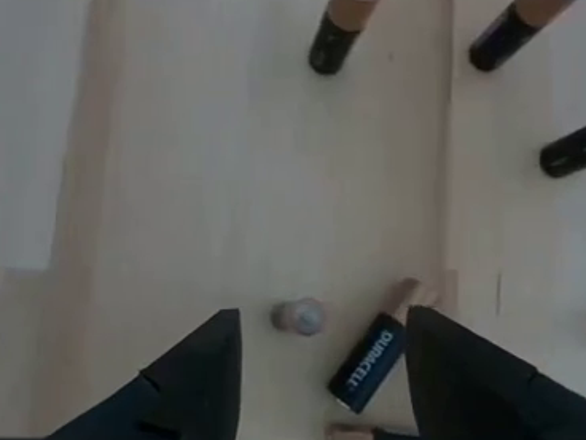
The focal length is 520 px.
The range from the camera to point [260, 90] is 19.1 cm.
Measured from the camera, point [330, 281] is 18.3 cm away.
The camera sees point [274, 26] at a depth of 19.7 cm.
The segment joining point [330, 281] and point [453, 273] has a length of 4.6 cm.
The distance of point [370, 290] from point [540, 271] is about 6.6 cm.
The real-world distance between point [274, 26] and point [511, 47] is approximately 8.6 cm.
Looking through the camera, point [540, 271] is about 19.7 cm away.
